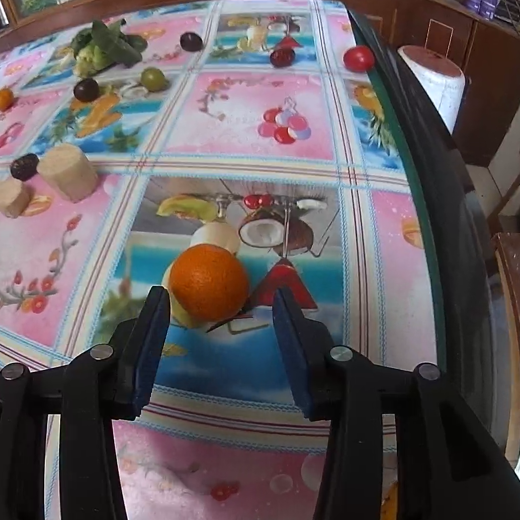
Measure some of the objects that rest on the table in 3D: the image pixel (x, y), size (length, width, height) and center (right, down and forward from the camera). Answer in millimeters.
- orange fruit: [208, 281]; [29, 28, 34]; [-21, 15, 133] mm

